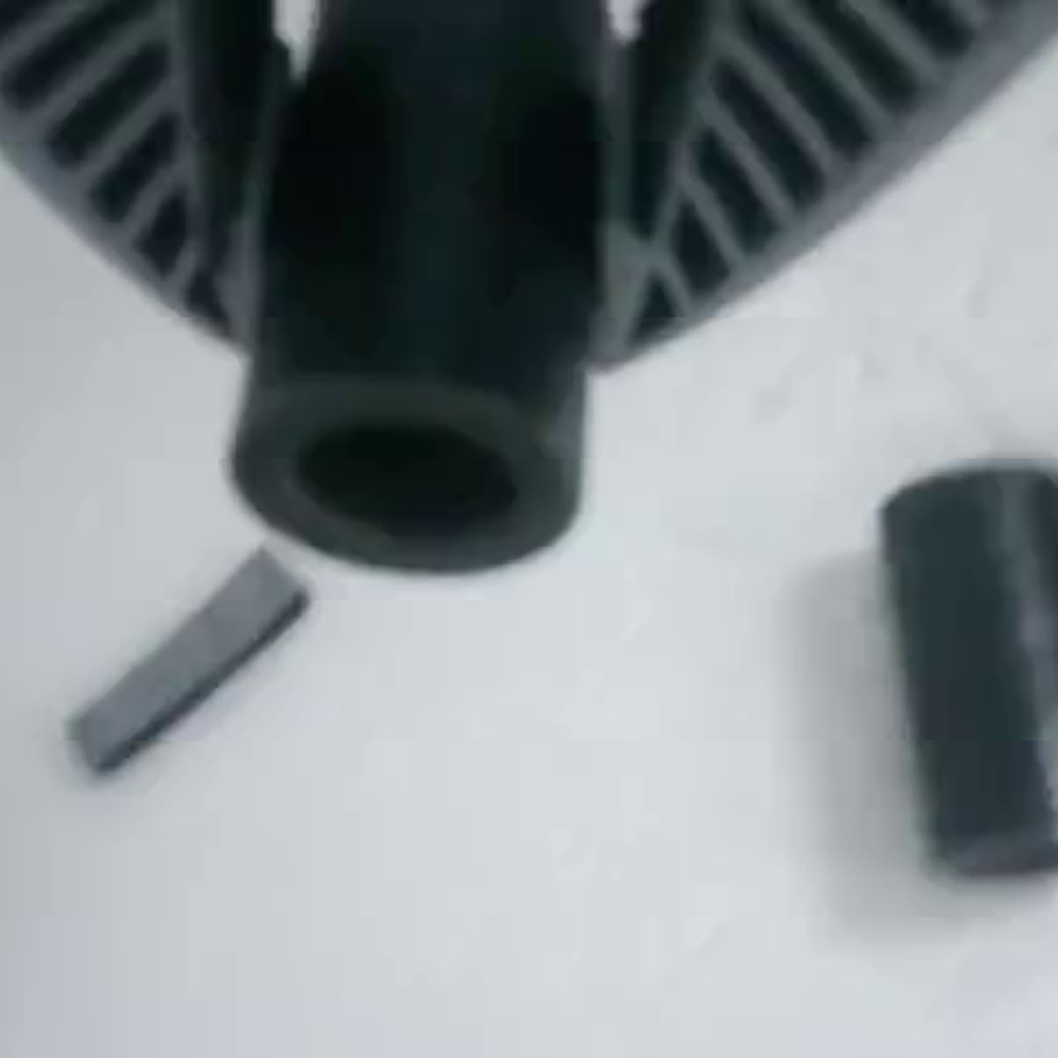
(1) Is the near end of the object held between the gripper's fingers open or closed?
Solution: Open, with a visible hole.
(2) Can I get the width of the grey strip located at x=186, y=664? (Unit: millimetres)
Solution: ~14 mm
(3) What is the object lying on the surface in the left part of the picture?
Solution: It is a straight, narrow grey strip.
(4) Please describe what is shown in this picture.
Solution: A gripper with ribbed fingers holds a dark hollow tube above a white surface, on which a grey strip lies to the left and a dark cylindrical piece lies at the right edge.
